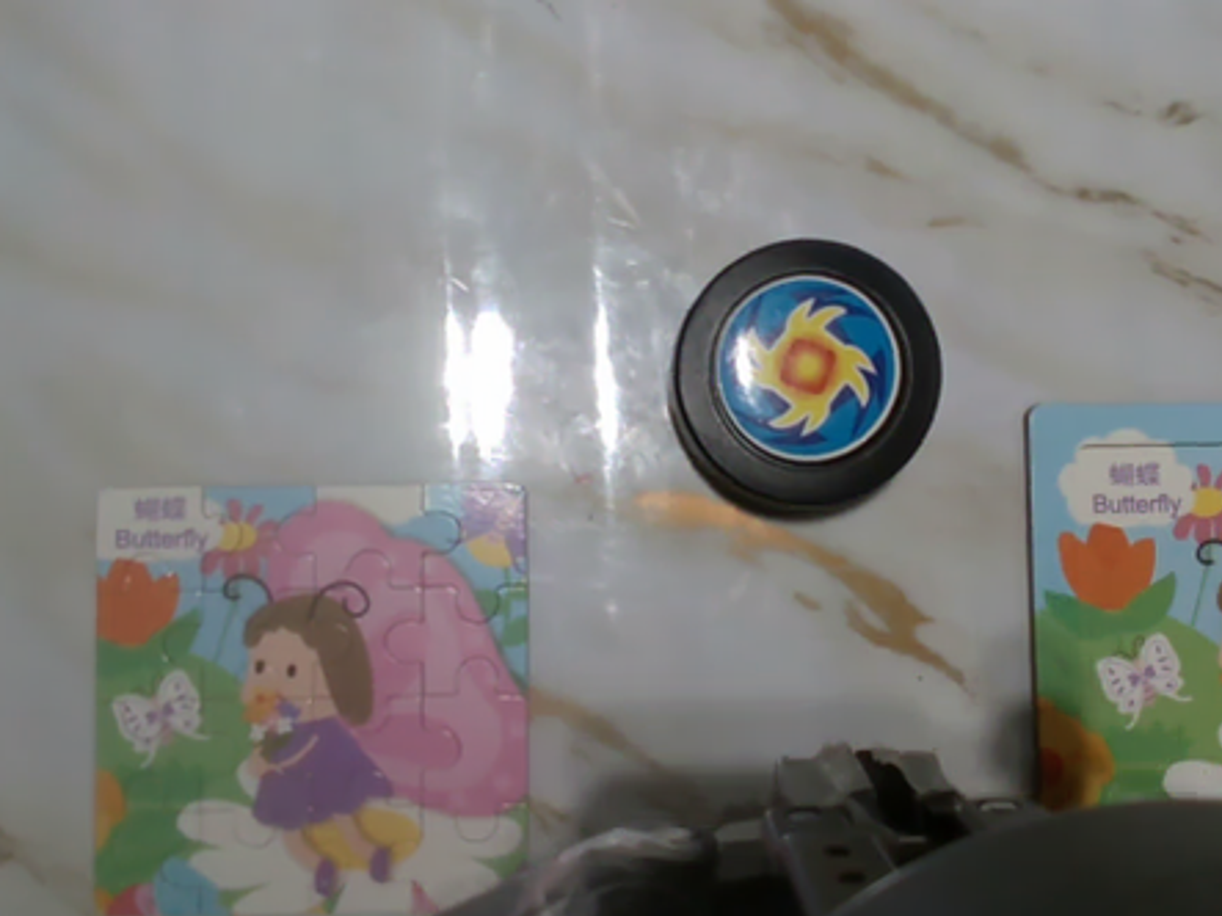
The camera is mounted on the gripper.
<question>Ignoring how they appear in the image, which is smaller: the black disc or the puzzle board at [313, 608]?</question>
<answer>The black disc.</answer>
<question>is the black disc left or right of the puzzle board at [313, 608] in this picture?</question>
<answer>Right.</answer>
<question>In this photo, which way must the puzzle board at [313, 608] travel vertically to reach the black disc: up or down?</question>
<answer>Up.</answer>
